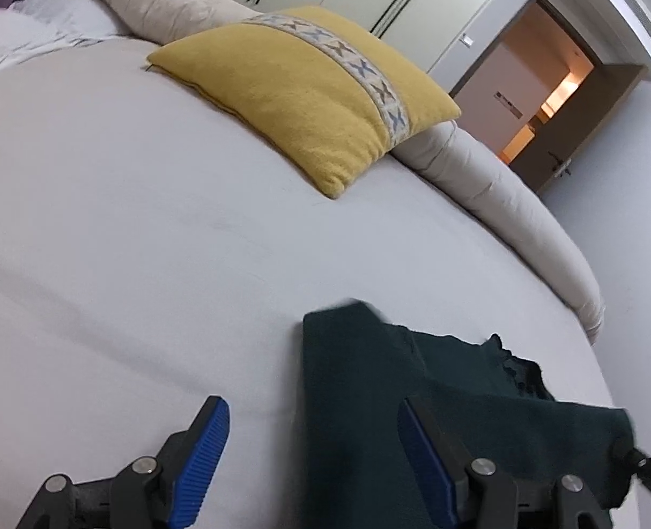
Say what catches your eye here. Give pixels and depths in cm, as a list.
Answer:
- lit doorway (542, 83): 266.1 cm
- white bed (70, 264): 15.2 cm

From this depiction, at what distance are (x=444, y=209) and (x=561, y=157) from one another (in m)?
1.83

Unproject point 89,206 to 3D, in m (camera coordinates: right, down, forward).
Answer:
(-0.166, -0.048, 0.188)

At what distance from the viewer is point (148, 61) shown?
16.74 inches

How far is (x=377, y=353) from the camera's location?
0.623 feet

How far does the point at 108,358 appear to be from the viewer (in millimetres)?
131

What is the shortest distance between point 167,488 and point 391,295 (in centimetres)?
26.9

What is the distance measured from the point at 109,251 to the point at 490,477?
0.22 meters

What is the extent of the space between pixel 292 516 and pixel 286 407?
0.201 ft

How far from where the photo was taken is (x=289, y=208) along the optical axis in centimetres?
31.6

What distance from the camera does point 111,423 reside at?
111 mm

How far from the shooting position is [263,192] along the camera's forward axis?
311 millimetres

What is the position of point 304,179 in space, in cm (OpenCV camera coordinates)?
(-2.3, -10.1, 38.0)

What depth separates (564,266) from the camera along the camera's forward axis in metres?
0.70

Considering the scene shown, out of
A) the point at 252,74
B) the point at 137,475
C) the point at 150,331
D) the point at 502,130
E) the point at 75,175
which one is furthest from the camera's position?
the point at 502,130

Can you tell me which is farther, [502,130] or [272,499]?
[502,130]

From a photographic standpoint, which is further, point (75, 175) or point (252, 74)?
point (252, 74)

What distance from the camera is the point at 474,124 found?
306.3 cm
